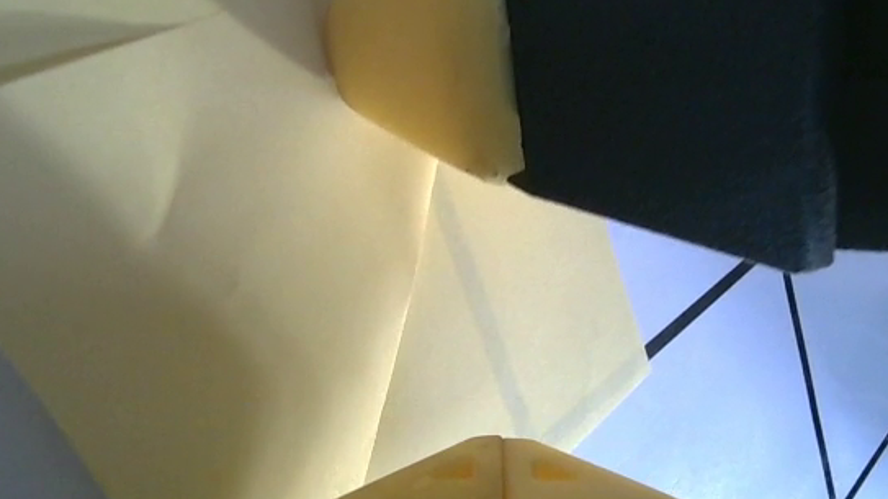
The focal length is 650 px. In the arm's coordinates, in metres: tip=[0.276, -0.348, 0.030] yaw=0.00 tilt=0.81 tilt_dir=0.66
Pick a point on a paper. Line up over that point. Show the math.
Paper: at (519, 339)
Where the gripper would land: (420, 438)
Offset right in the picture ≈ 0.022 m
Offset up in the picture ≈ 0.015 m
Picture right, in the arm's axes = (cos(yaw), sin(yaw)) = (cos(0.00), sin(0.00)) = (1.000, 0.000)
Picture up, in the arm's axes = (-sin(yaw), cos(yaw)) = (0.000, 1.000)
Move = offset right × picture right + offset up × picture up = 0.022 × (1.000, 0.000) + 0.015 × (0.000, 1.000) = (0.022, 0.015) m
New position = tip + move = (0.276, -0.348) + (0.022, 0.015) = (0.298, -0.333) m
Length of the move = √(0.022² + 0.015²) = 0.027 m
Lined up before the move (within 0.02 m)? 0.027 ≥ 0.02, so no
